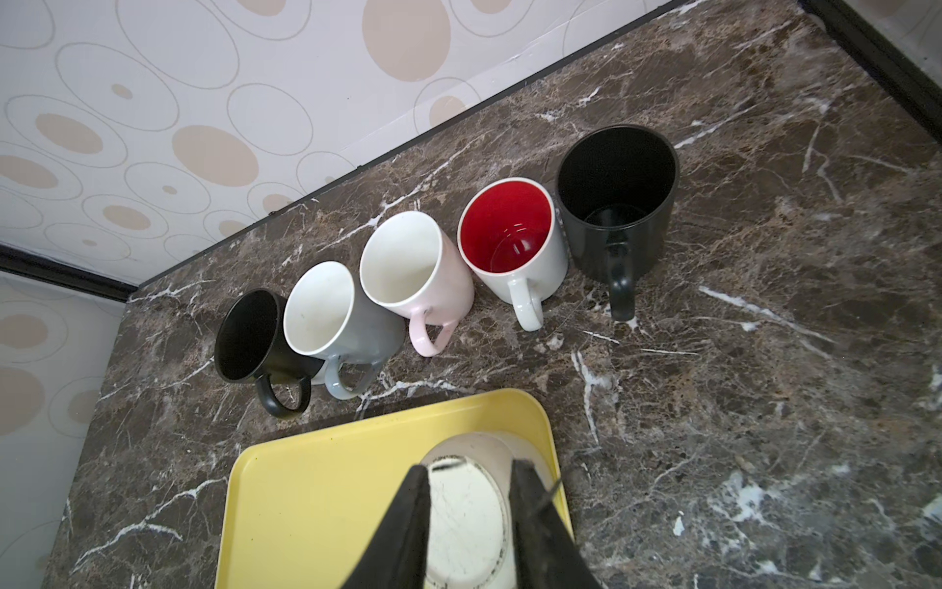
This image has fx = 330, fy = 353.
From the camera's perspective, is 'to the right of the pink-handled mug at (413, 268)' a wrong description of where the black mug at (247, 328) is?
Yes

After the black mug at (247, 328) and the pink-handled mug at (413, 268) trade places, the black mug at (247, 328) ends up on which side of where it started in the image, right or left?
Right

